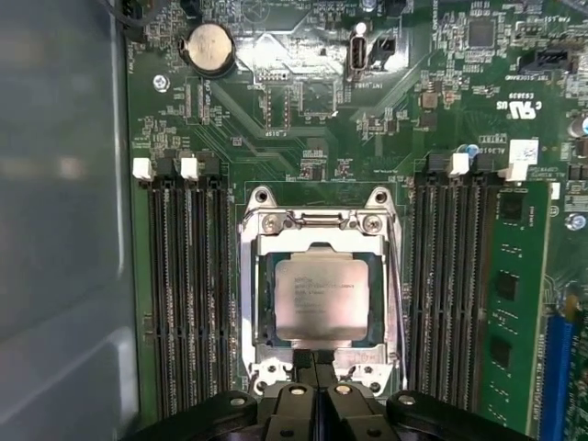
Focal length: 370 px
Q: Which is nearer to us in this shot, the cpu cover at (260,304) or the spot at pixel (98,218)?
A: the spot at pixel (98,218)
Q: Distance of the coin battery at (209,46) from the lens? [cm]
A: 16.0cm
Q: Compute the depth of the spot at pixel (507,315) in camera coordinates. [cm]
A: 15.6cm
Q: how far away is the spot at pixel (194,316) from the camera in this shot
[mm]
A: 176mm
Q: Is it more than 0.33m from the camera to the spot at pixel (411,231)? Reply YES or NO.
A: NO
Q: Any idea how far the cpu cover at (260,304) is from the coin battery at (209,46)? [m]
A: 0.120m
